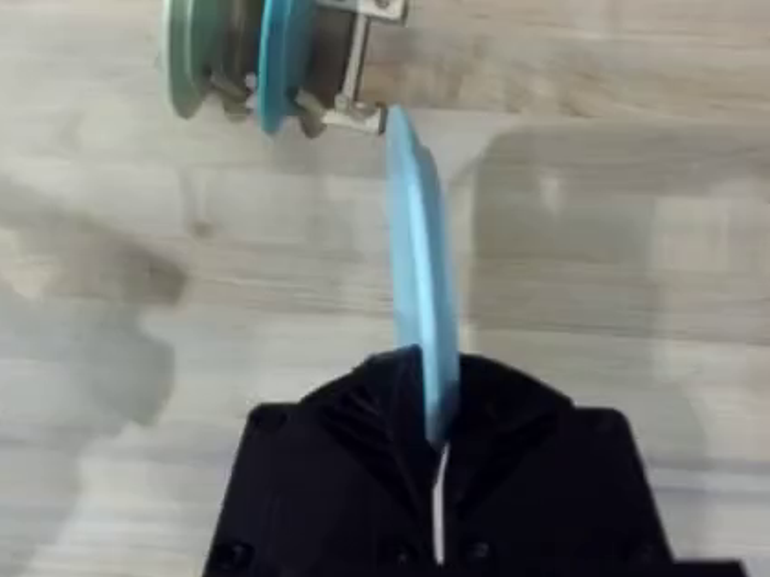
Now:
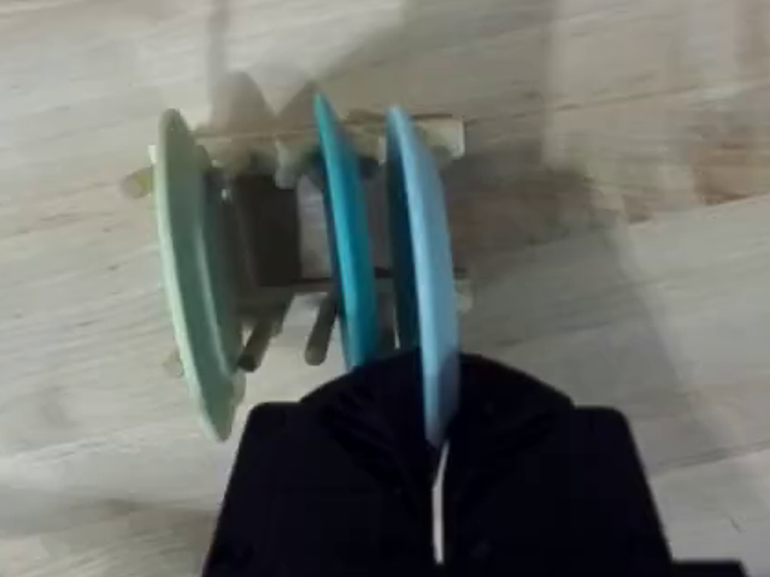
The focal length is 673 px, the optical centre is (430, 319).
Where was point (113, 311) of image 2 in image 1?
[138, 70]
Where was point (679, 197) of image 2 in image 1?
[543, 103]
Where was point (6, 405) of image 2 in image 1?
[40, 117]
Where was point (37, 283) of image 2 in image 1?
[97, 35]
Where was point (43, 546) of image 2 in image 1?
[18, 239]
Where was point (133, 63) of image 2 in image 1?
out of view
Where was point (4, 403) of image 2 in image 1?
[39, 115]
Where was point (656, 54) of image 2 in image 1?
out of view
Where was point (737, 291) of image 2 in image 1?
[575, 188]
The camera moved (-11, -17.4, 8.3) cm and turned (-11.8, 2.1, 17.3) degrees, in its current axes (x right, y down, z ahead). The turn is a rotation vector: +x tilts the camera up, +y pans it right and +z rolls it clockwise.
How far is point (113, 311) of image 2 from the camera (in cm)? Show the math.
In image 1: (138, 70)
Lens distortion: small
With the camera's turn undone = (138, 70) rotated by (11.8, -2.1, -17.3) degrees = (-10, 11)
Disparity in y = 11 - 311 = -300 px
Pixels from centre = 11 - 319 = -308 px
Depth = (focal length × move down - pixels from centre × move ahead) / disparity = (673 × (-17.4) - (-308) × 8.3) / (-300) = (-11710.2 - (-2556.4)) / (-300) = -9153.8 / (-300) = 30.5 cm
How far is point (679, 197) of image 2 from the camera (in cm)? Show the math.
In image 1: (543, 103)
Lens distortion: small
With the camera's turn undone = (543, 103) rotated by (11.8, -2.1, -17.3) degrees = (430, -83)
Disparity in y = -83 - 197 = -280 px
Pixels from centre = -83 - 319 = -402 px
Depth = (focal length × move down - pixels from centre × move ahead) / disparity = (673 × (-17.4) - (-402) × 8.3) / (-280) = (-11710.2 - (-3336.6)) / (-280) = -8373.6 / (-280) = 29.9 cm
